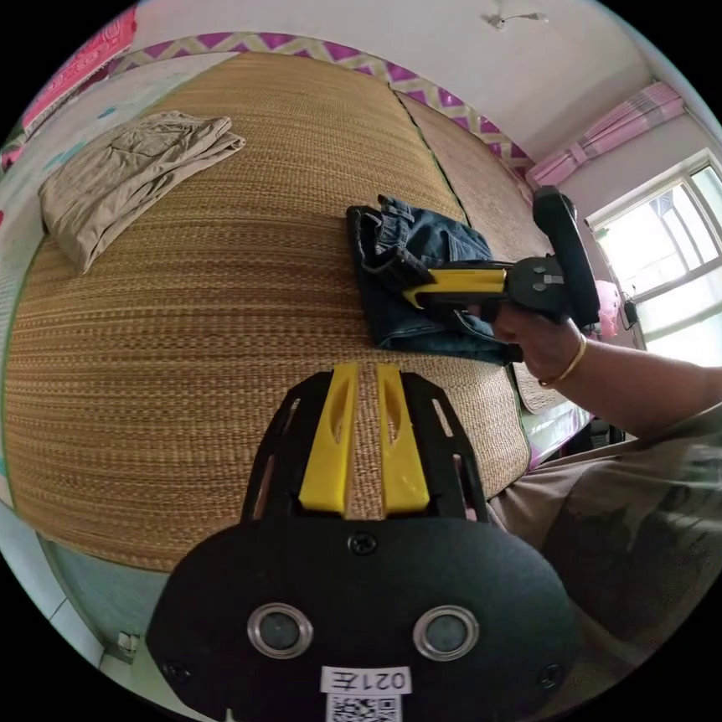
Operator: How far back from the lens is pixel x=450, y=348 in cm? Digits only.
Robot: 43.1
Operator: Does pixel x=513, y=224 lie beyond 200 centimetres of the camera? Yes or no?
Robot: No.
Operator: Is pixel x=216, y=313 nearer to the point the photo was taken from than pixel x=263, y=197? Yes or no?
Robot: Yes.
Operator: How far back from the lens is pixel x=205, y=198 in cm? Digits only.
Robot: 31.7
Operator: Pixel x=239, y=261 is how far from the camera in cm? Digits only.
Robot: 32.1
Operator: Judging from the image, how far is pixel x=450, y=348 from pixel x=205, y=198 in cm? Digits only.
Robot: 54.5
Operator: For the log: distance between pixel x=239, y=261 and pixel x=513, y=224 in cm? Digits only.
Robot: 124.4
